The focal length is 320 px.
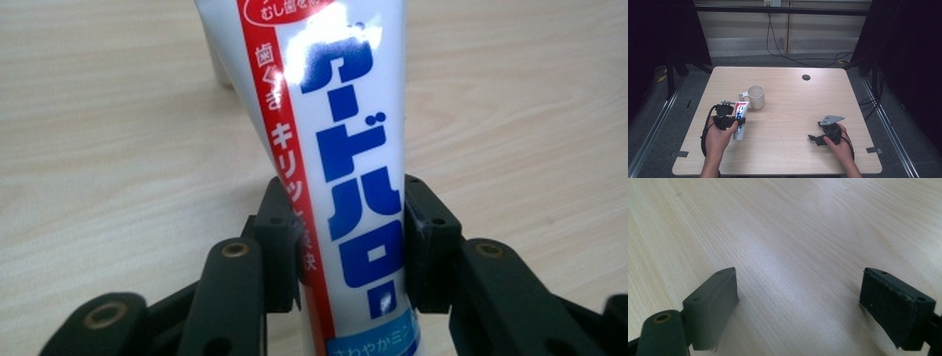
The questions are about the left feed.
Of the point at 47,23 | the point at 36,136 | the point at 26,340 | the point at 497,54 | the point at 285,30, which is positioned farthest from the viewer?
the point at 497,54

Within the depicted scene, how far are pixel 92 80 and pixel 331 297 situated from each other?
19.2cm

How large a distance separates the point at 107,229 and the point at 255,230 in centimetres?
13.1

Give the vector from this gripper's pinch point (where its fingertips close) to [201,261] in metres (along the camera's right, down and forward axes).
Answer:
(-0.069, 0.037, 0.056)

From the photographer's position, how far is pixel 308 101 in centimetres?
7.6

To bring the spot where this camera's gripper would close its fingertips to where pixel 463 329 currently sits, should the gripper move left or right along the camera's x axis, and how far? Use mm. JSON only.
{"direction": "right", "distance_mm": 23}

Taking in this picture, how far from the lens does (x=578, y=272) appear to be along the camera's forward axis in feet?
0.688

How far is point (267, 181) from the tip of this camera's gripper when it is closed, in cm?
8.5

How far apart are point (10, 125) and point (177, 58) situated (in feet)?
0.312

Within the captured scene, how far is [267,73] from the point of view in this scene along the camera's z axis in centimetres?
7.5

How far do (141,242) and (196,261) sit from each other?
0.098 feet

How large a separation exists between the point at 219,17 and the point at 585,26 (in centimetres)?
35.6

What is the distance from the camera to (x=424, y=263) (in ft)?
0.254

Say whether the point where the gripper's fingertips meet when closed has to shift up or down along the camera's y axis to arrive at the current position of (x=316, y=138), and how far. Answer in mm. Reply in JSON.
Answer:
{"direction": "up", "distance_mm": 17}

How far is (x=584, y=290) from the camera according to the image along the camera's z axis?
206 millimetres

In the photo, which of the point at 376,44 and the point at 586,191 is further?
the point at 586,191

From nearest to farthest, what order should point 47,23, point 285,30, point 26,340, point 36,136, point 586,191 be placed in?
1. point 285,30
2. point 26,340
3. point 36,136
4. point 47,23
5. point 586,191

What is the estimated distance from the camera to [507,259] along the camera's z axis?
0.221 feet

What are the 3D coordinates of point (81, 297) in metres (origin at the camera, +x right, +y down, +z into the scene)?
(-0.112, 0.058, 0.154)

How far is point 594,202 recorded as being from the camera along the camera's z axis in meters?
0.230

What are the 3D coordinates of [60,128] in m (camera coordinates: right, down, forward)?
(-0.141, -0.028, 0.177)

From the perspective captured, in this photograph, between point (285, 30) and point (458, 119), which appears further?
point (458, 119)

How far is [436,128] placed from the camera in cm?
22.3

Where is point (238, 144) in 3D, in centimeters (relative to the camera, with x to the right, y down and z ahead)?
(-4.5, -2.0, 19.3)

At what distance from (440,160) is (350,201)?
15.6 cm

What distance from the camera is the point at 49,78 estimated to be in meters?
0.184

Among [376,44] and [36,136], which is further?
[36,136]
